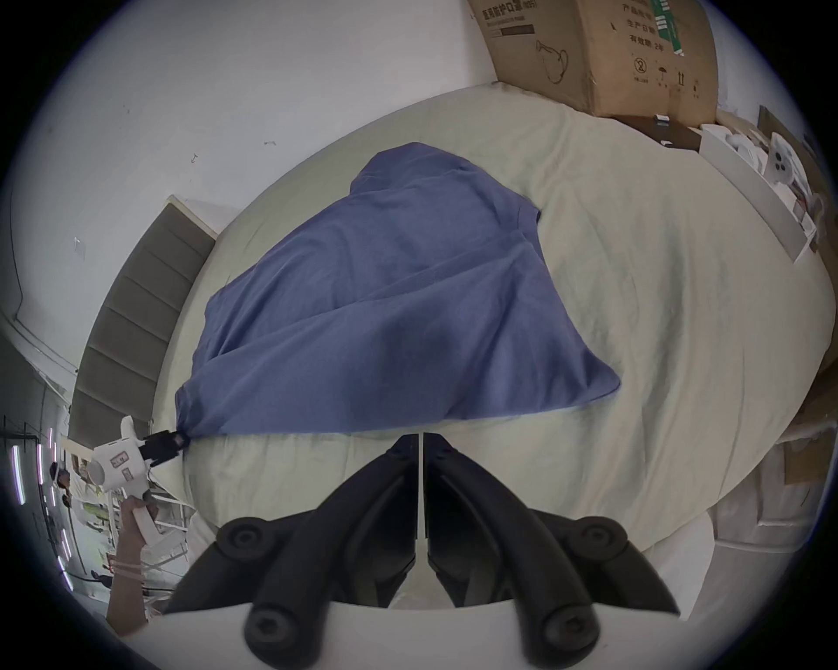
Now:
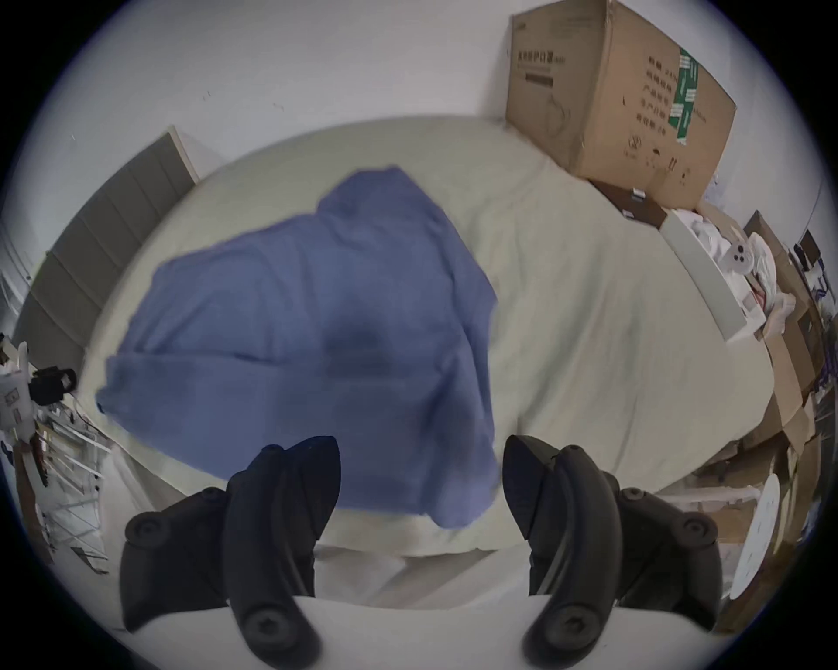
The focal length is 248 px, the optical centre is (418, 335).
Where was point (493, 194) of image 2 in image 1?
[528, 155]
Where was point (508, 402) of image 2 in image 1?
[627, 404]
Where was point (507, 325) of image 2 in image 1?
[603, 306]
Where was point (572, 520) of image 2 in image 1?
on the gripper
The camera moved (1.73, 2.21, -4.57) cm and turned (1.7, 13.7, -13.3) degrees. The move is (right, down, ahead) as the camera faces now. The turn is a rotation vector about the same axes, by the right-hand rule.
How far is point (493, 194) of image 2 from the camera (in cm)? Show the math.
In image 1: (528, 155)
Lens distortion: too large to triangulate
Depth by eye ≈ 36.0 cm
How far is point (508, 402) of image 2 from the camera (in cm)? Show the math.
In image 1: (627, 404)
Lens distortion: too large to triangulate
Depth by eye ≈ 19.9 cm
